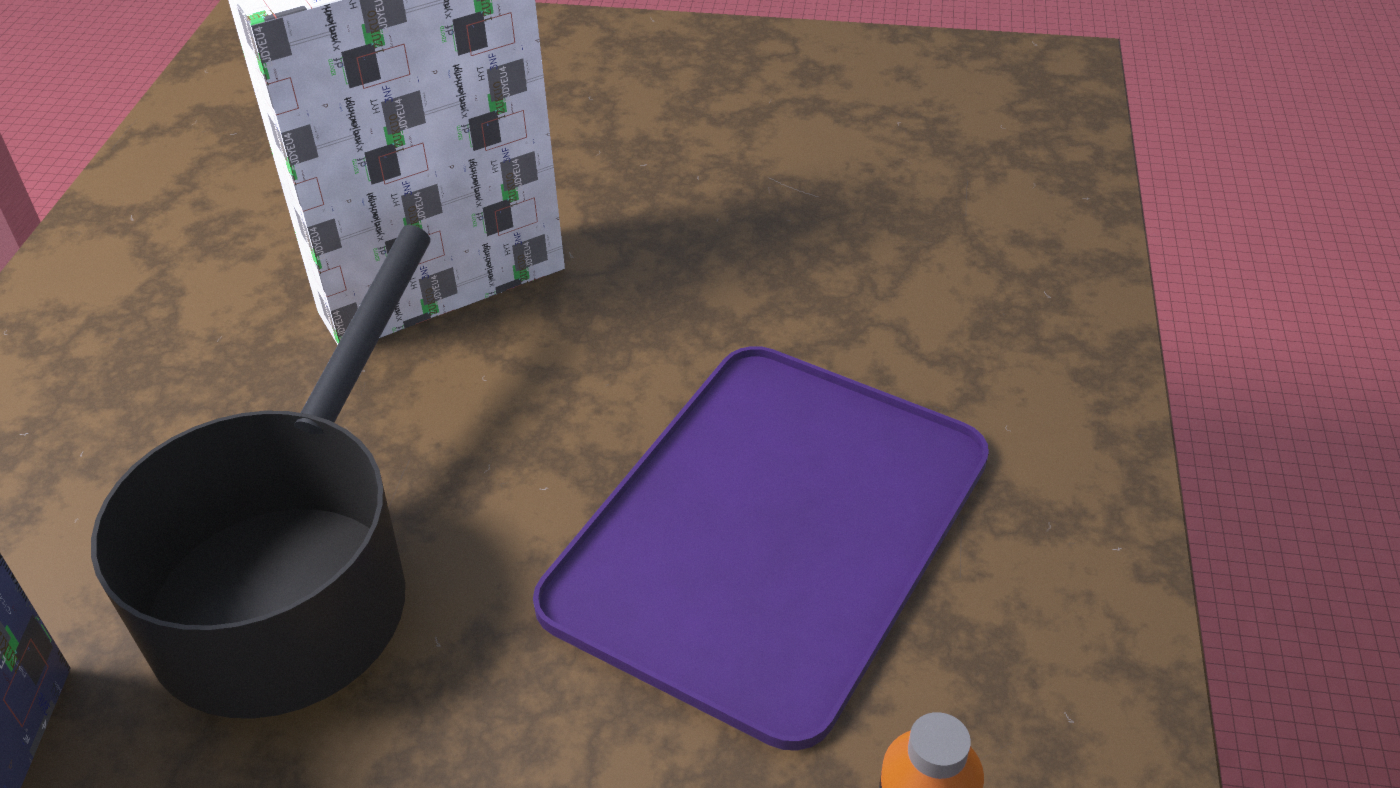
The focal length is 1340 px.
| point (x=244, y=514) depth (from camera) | 91 cm |
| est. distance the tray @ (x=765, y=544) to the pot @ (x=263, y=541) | 34 cm |
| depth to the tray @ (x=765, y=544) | 89 cm |
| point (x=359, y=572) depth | 78 cm |
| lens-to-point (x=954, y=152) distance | 122 cm |
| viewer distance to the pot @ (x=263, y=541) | 90 cm |
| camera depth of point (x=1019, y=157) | 121 cm |
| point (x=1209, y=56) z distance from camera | 304 cm |
